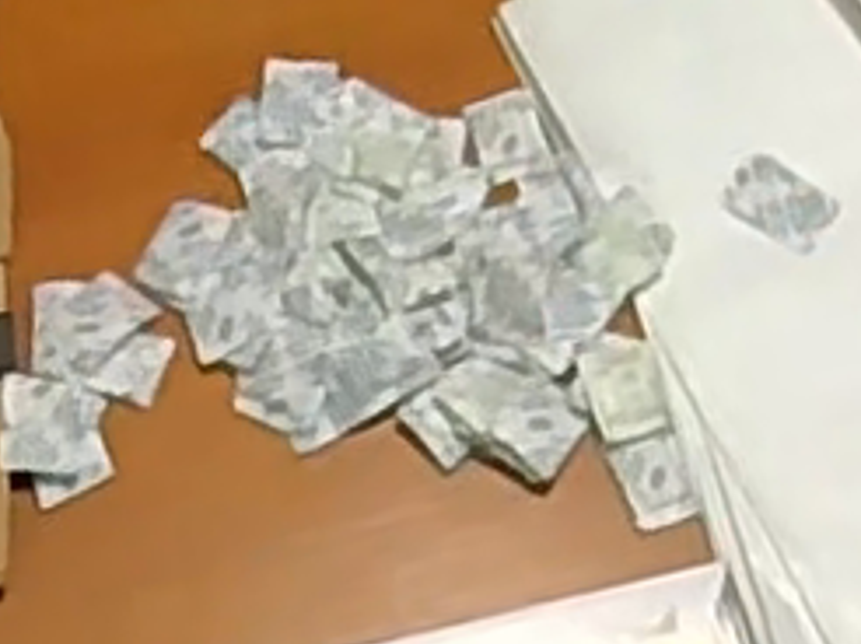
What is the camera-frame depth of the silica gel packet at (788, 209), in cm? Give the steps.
Edge pixels: (733, 171), (826, 232)
Physical span across the line of sight ≈ 4.3 cm
Apparent span = √((826 − 733)² + (232 − 171)²) = 111 px
Focal length ≈ 2070 px
Distance = focal length × physical span ÷ apparent span = 2070 × 4.3 ÷ 111 = 80.2 cm
